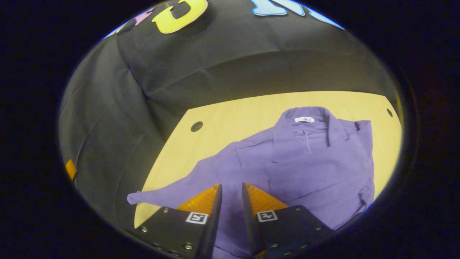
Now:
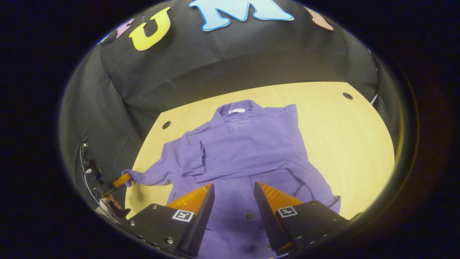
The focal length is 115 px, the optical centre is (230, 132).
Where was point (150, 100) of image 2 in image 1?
[177, 94]
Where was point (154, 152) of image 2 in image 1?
[179, 161]
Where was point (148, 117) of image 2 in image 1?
[172, 113]
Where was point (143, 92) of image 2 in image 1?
[168, 83]
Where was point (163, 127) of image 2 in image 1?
[192, 129]
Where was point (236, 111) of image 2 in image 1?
[304, 120]
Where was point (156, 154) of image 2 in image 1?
[182, 167]
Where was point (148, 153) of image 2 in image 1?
[169, 162]
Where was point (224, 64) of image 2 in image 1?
[281, 56]
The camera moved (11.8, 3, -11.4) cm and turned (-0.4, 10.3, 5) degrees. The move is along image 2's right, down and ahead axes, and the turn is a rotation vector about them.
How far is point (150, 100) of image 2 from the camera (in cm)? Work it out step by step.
Match in image 1: (177, 94)
Lens distortion: too large to triangulate
Depth ≈ 53.3 cm
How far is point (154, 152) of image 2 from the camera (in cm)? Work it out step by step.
Match in image 1: (179, 161)
Lens distortion: too large to triangulate
Depth ≈ 42.0 cm
